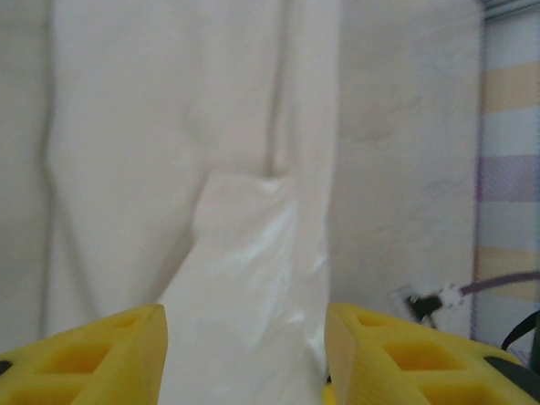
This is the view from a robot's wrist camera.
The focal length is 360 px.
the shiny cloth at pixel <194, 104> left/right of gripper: Left.
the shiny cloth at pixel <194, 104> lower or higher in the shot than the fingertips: Higher.
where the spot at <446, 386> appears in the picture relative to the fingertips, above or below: Below.
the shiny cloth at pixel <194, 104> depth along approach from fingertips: 185 millimeters.
